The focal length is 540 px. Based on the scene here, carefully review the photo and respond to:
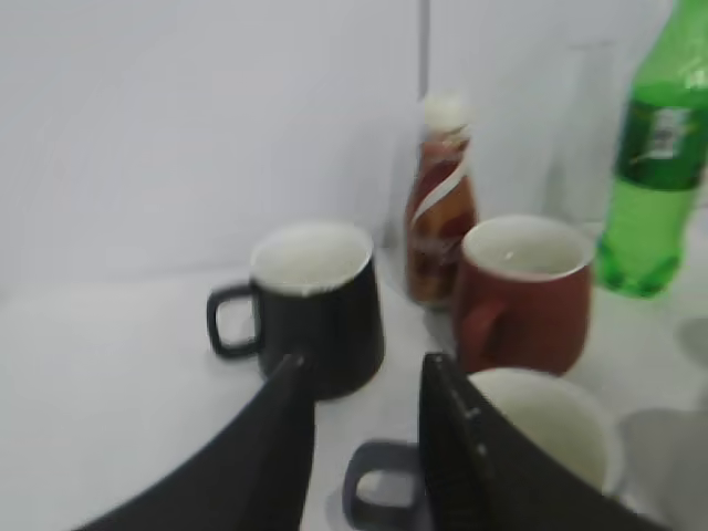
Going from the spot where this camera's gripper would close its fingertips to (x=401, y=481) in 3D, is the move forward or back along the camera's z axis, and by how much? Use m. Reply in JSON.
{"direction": "forward", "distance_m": 0.175}

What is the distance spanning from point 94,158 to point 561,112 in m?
0.39

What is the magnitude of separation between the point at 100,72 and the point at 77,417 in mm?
249

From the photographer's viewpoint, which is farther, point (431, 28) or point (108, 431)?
point (431, 28)

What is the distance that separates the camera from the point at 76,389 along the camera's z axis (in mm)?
379

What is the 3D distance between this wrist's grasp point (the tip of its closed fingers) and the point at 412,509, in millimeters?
169

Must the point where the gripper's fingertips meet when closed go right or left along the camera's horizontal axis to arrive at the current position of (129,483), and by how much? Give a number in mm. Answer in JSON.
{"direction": "left", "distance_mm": 129}

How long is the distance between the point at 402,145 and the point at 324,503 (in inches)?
11.62

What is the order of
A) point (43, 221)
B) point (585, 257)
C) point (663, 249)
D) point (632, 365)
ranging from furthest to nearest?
point (43, 221)
point (663, 249)
point (632, 365)
point (585, 257)

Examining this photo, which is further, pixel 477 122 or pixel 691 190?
pixel 477 122

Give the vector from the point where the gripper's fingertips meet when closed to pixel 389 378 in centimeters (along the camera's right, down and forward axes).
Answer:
(2.2, 5.7, 24.6)

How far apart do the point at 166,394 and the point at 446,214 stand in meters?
0.23

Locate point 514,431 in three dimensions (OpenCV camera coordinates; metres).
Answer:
(0.025, 0.029, 0.085)

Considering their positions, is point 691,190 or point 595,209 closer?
point 691,190

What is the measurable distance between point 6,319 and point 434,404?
47.1cm

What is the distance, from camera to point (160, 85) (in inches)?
16.65

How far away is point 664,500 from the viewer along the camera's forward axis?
10.99 inches

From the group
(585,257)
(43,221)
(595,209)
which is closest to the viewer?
(585,257)

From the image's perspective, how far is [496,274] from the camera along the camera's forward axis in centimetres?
32.2

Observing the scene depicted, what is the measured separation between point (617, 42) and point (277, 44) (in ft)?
0.92

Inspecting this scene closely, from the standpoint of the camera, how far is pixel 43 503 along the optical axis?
0.998 feet

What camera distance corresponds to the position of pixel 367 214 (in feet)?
1.65

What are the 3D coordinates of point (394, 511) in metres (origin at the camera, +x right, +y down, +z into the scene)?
(0.020, 0.128, 0.265)

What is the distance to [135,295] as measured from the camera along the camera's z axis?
1.560ft

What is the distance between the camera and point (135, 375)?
38.8cm

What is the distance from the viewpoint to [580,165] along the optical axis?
1.650 ft

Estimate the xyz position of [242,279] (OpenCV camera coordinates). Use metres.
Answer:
(-0.100, 0.029, 0.488)
